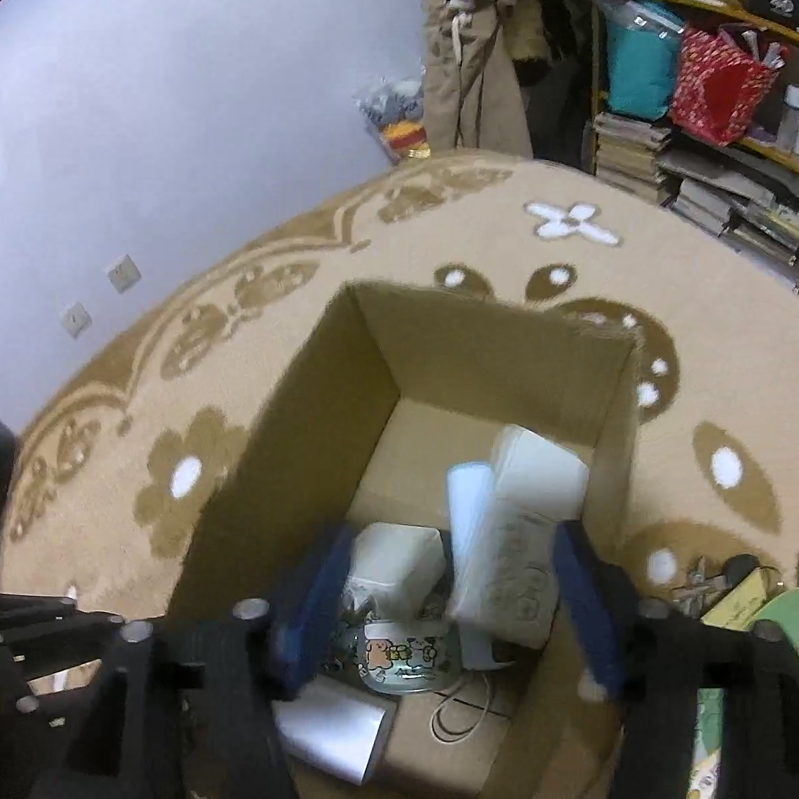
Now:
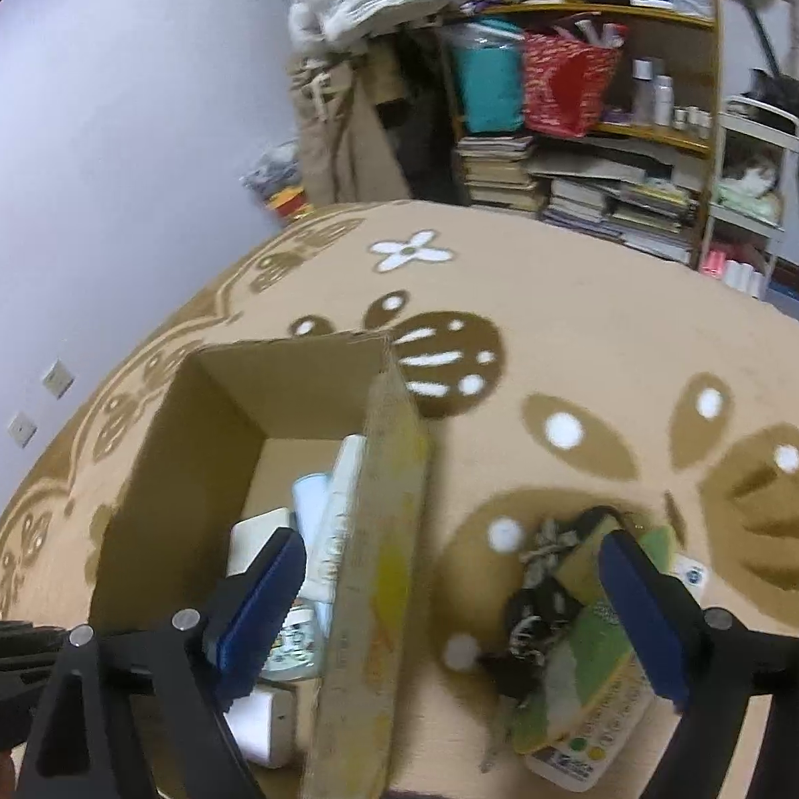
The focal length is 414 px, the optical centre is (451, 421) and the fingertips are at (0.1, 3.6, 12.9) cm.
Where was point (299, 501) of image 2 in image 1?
[455, 494]
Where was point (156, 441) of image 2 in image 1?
[293, 386]
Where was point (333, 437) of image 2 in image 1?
[489, 419]
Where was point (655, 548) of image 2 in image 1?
[788, 608]
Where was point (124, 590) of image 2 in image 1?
[224, 552]
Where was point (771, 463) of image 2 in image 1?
out of view
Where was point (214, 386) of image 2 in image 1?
[366, 330]
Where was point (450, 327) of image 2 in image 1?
[623, 322]
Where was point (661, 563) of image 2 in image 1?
[791, 624]
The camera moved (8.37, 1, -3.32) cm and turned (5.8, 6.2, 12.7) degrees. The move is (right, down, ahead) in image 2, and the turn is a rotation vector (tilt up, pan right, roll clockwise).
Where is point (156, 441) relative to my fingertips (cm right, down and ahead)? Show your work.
In image 1: (293, 386)
Lens distortion: too large to triangulate
Depth: about 19.6 cm
Right of the camera: about -17.2 cm
Down from the camera: about 1.2 cm
From the fingertips = (right, down, depth) - fingertips = (-17.2, 1.2, 19.6) - (0.1, 3.6, 12.9) = (-17.3, -2.4, 6.7) cm
Between the fingers? no
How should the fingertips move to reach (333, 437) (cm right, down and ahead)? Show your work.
In image 1: (489, 419)
Lens distortion: small
Without the rotation = (489, 419) rotated by (-5.8, -6.2, -12.7) degrees = (448, 457)
Disparity in x = 448 - 333 = 115 px
Pixels from centre = 448 - 451 = -3 px
Depth = (focal length * move right - pixels from centre * move ahead) / disparity = (414 * 8.37 - (-3) * (-3.32)) / 115 = (3465.18 - 9.96) / 115 = 3455.22 / 115 = 30.0 cm
Right of the camera: about -8.9 cm
Down from the camera: about 1.2 cm
From the fingertips = (right, down, depth) - fingertips = (-8.9, 1.2, 30.0) - (0.1, 3.6, 12.9) = (-9.0, -2.4, 17.1) cm
Between the fingers? no
